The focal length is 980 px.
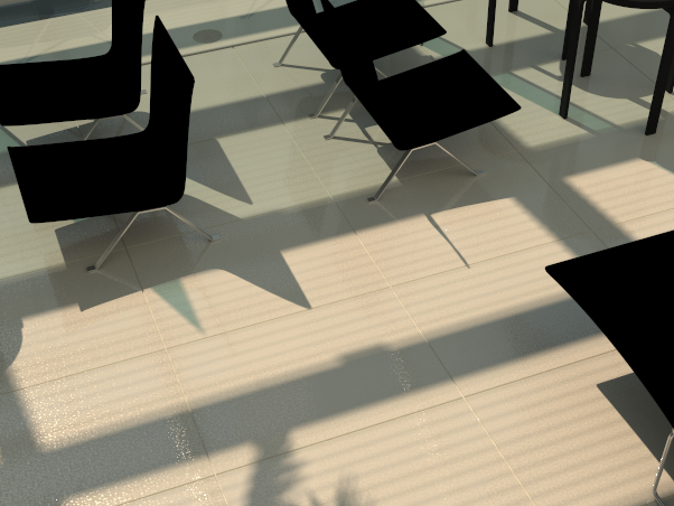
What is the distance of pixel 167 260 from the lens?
5.08m

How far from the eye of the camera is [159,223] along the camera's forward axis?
17.5 feet

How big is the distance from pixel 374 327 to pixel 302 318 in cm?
35

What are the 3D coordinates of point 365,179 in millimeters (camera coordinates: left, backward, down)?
(-160, -5586, -393)

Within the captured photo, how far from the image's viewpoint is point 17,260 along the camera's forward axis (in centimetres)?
513

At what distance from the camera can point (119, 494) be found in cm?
388

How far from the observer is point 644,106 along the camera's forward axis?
20.0 feet

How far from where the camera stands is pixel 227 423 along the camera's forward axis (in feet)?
13.7

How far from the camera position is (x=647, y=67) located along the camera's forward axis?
6.46 meters

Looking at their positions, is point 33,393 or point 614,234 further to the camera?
point 614,234

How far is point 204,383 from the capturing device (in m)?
4.37

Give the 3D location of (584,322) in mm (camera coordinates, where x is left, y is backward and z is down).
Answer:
(-1168, -4588, 325)

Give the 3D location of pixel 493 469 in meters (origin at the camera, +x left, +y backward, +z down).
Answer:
(-0.64, -3.90, 0.88)

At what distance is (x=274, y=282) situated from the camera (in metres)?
4.91

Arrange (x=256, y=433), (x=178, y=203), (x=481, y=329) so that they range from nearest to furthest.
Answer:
(x=256, y=433) < (x=481, y=329) < (x=178, y=203)

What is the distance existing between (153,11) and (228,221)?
187 centimetres

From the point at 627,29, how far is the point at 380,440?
13.1 ft

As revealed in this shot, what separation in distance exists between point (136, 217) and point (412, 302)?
1.62 metres

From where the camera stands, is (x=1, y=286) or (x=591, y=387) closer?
(x=591, y=387)

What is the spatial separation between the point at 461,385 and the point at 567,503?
0.77 metres

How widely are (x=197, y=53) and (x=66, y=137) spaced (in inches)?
46.6

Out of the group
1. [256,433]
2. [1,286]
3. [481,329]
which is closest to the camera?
[256,433]
